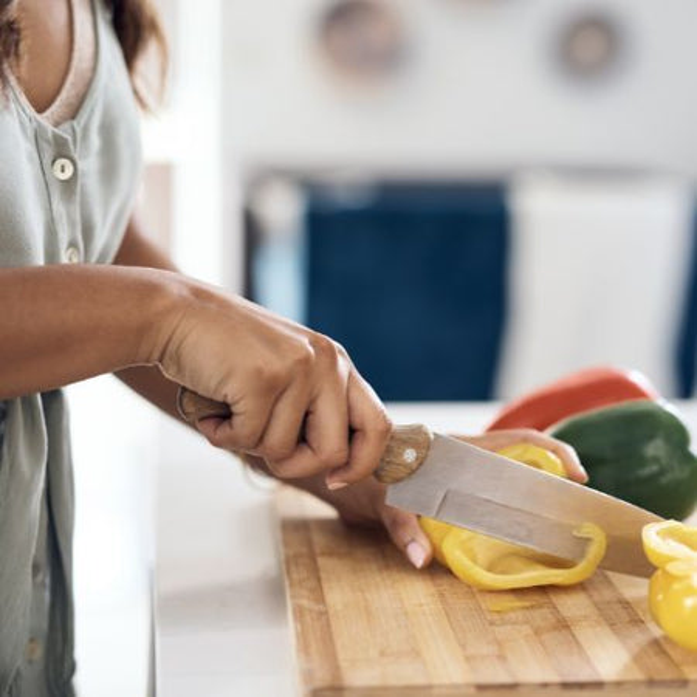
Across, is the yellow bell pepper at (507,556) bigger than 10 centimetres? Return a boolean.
False

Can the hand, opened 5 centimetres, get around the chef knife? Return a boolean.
True

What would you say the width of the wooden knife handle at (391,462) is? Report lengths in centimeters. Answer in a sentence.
The real width of the wooden knife handle at (391,462) is roughly 2.6 centimetres.

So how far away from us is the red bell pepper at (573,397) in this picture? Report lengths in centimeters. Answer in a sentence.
The distance between the lens and the red bell pepper at (573,397) is 126.9 centimetres.

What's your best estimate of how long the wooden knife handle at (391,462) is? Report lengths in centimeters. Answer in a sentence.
The object referred to as the wooden knife handle at (391,462) is roughly 12.5 centimetres long.

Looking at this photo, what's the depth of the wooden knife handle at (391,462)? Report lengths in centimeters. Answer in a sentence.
From where the picture was taken, the wooden knife handle at (391,462) is about 96.6 centimetres away.

